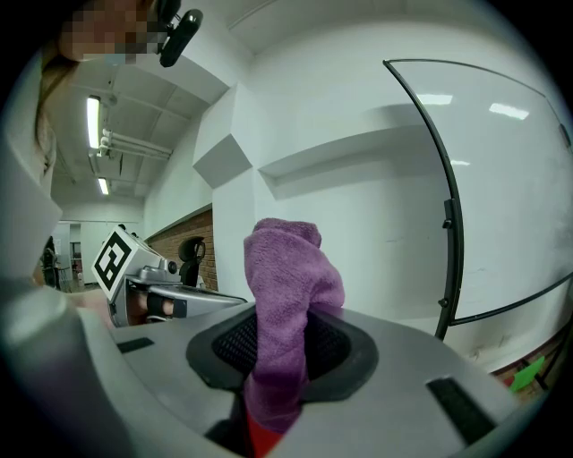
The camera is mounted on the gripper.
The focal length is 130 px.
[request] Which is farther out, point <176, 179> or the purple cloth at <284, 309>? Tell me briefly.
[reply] Point <176, 179> lies farther out.
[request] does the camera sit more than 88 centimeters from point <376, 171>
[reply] no
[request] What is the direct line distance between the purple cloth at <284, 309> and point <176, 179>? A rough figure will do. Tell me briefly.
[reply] I'd say 213 centimeters.
